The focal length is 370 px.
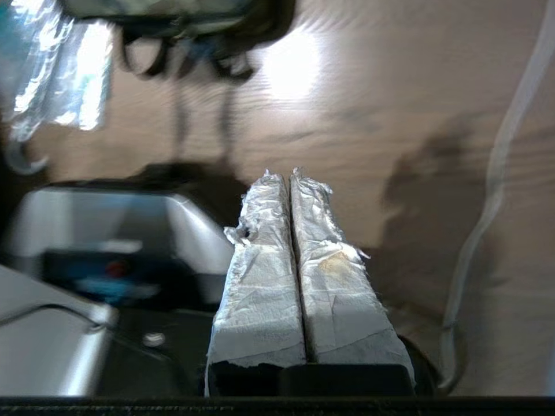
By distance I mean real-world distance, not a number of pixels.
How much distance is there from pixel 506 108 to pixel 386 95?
0.191 meters

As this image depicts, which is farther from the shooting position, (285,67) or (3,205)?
(3,205)

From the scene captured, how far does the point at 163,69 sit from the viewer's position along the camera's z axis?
0.702 metres

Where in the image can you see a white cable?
[496, 190]

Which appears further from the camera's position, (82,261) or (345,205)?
(345,205)

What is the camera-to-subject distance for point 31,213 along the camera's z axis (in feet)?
1.790

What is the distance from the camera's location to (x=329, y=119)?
2.260 feet

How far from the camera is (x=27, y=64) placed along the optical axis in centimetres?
70.8

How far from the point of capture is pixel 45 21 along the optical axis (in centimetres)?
68.1

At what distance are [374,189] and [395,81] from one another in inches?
7.58

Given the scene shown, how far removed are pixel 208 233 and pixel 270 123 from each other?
290mm

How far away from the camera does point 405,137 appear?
67.6 centimetres

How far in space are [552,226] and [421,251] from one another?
22.0 centimetres

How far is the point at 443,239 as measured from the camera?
2.355 feet

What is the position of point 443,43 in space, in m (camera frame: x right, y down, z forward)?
(0.268, -0.268, 0.624)

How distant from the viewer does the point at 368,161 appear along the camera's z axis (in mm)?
698

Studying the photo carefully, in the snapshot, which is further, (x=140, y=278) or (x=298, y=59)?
(x=298, y=59)

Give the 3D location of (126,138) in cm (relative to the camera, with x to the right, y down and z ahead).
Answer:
(-31.8, -14.5, 76.3)
